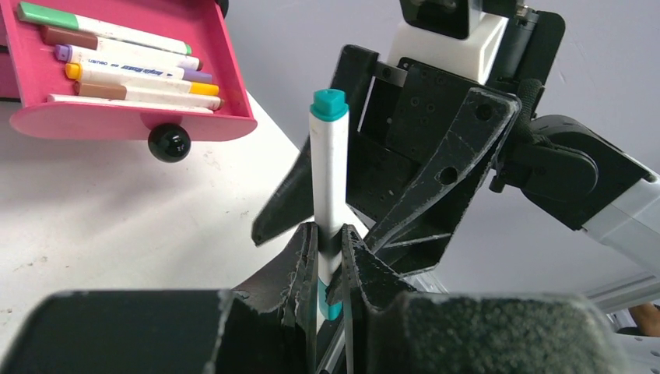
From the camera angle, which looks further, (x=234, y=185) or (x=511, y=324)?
(x=234, y=185)

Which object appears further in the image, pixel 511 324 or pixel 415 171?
pixel 415 171

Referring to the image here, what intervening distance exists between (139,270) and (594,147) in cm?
37.5

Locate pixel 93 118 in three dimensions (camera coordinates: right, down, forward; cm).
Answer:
(-15.6, -4.6, 21.6)

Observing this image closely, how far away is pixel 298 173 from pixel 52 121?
0.156 m

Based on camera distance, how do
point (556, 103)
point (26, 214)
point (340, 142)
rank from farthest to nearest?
point (556, 103), point (26, 214), point (340, 142)

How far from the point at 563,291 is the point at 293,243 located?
688 millimetres

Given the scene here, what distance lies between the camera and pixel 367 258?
100mm

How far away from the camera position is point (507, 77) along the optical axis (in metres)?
0.226

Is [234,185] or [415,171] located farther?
[234,185]

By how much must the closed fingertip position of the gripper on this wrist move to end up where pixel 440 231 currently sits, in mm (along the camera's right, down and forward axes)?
(62, 5, 43)

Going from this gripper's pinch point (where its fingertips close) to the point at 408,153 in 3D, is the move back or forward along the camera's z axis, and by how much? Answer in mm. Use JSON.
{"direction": "forward", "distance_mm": 54}

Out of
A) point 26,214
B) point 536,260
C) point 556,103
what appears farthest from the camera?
point 536,260

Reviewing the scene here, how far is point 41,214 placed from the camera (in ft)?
0.908

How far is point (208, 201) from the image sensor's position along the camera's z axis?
1.330 ft

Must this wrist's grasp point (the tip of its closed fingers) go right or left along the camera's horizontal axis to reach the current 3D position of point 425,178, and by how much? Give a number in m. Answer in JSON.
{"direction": "right", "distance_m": 0.046}

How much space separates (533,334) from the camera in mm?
31

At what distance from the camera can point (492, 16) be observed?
6.90 inches

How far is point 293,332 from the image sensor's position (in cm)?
6.2

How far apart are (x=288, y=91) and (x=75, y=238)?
44.8cm

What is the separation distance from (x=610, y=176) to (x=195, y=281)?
1.179ft

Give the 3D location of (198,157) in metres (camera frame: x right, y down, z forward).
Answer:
(-0.176, -0.041, 0.433)

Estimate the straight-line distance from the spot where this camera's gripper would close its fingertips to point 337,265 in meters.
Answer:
0.015

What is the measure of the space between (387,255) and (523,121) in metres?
0.138

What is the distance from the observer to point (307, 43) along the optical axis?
1.970 ft

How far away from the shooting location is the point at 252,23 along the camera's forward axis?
2.026 feet

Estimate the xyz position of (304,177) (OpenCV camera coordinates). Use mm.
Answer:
(-17, -7, 186)
